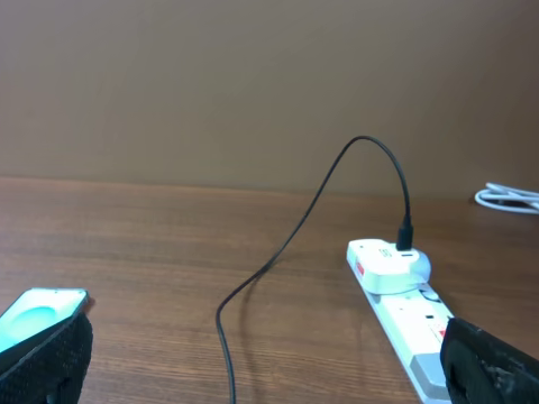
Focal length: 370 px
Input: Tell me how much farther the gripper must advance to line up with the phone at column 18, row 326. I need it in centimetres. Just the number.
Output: 18.1
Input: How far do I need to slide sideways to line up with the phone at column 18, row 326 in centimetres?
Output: 23.0 to the left
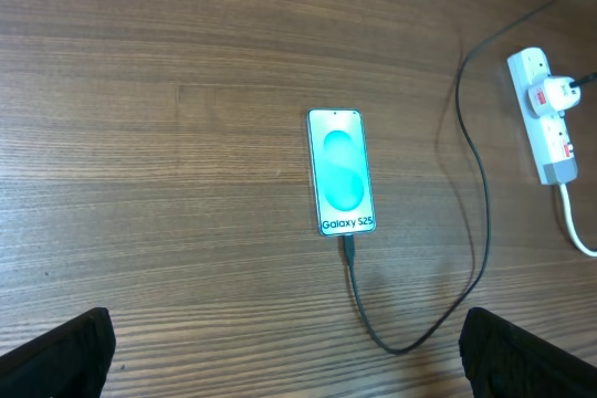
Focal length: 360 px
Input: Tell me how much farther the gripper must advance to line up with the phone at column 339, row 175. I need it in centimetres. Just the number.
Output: 31.1
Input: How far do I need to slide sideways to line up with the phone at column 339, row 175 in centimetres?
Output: 5.7 to the right
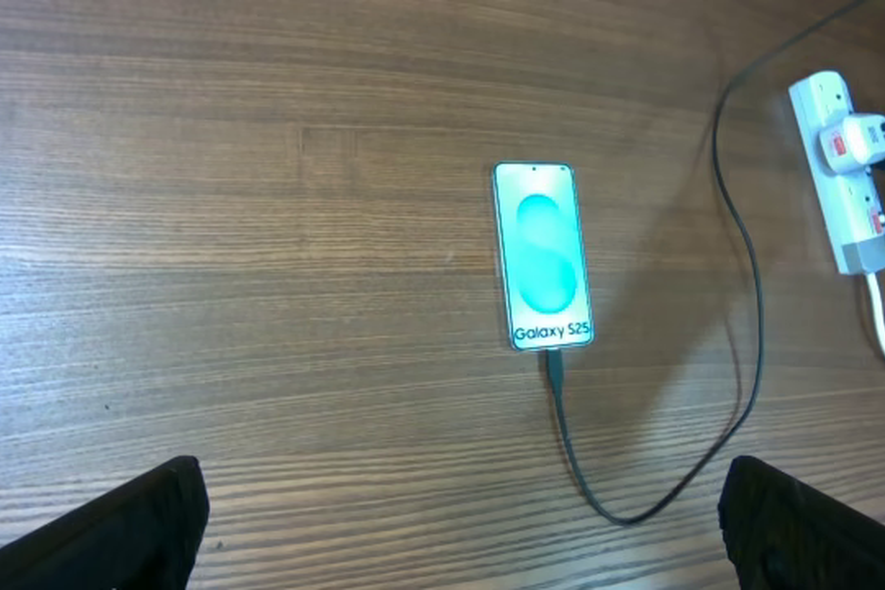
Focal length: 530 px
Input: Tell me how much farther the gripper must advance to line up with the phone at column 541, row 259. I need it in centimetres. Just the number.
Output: 31.2
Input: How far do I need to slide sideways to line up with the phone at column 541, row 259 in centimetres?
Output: 5.7 to the right
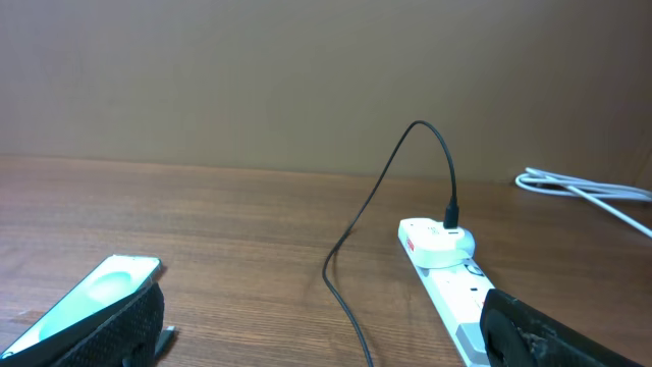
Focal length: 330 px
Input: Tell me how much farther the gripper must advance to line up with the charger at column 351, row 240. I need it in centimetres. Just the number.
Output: 30.2
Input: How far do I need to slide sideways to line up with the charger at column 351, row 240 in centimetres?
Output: 3.7 to the right
